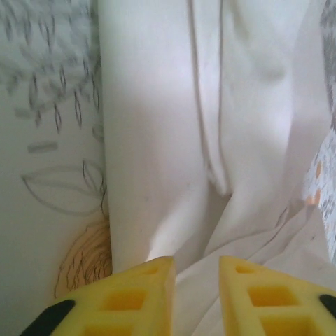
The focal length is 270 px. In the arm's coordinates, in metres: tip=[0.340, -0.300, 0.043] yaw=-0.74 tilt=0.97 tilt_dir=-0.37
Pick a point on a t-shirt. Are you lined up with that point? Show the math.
T-shirt: pixel (161, 126)
Going straight down, the gripper lands at: (148, 250)
Error right in the picture ~ 0.010 m
Error up in the picture ~ 0.048 m
Picture right, in the arm's axes = (cos(yaw), sin(yaw)) = (cos(-0.74), sin(-0.74)) = (0.738, -0.674)
Picture up, in the arm's axes = (-sin(yaw), cos(yaw)) = (0.674, 0.738)
Move = error right * picture right + error up * picture up = 0.010 * (0.738, -0.674) + 0.048 * (0.674, 0.738) = (0.040, 0.029) m
Target = tip + move = (0.340, -0.300) + (0.040, 0.029) = (0.380, -0.271) m
Length of the move = sqrt(0.040**2 + 0.029**2) = 0.049 m
Lined up (within 0.02 m)? 0.049 >= 0.02, so no
